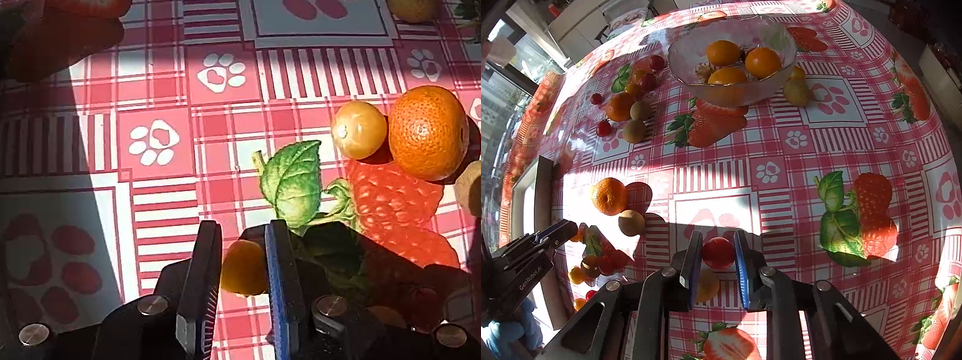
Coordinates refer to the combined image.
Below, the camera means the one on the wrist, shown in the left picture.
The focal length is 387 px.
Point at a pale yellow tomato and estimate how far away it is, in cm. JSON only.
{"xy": [358, 129], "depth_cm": 13.7}
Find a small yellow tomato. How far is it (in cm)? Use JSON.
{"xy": [242, 267], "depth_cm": 12.0}
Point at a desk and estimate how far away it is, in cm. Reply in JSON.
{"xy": [177, 56], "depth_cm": 15.9}
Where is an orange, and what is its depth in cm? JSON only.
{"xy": [428, 133], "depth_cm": 12.6}
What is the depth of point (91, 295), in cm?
12.6
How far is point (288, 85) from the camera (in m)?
0.159
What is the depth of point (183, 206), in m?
0.140
